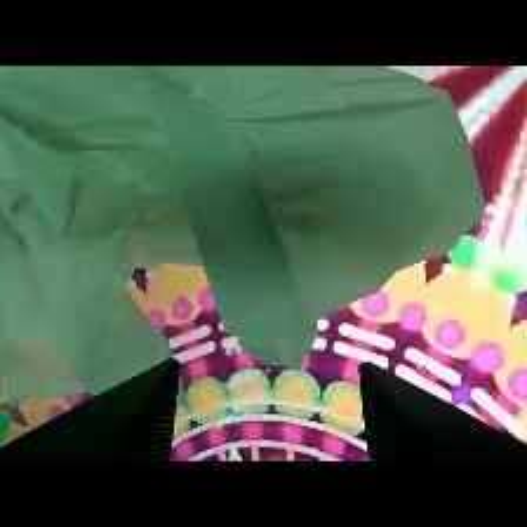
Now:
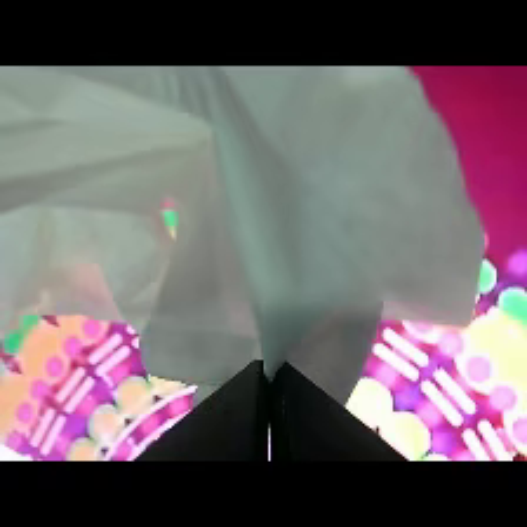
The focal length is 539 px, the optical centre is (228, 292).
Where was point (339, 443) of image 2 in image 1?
on the gripper
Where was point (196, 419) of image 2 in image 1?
on the gripper
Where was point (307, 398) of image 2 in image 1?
on the gripper
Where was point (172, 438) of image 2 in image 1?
on the gripper
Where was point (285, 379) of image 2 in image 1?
on the gripper
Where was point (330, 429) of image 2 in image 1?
on the gripper
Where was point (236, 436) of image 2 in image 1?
on the gripper
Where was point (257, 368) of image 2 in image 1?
on the gripper
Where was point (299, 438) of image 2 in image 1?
on the gripper
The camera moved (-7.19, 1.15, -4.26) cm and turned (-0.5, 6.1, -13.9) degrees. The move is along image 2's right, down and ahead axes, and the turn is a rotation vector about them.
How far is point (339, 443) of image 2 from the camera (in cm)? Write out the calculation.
In image 1: it moves with the camera, so can't triangulate
Depth by eye ≈ 10.7 cm
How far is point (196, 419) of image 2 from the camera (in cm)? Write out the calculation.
In image 1: it moves with the camera, so can't triangulate
Depth by eye ≈ 11.9 cm
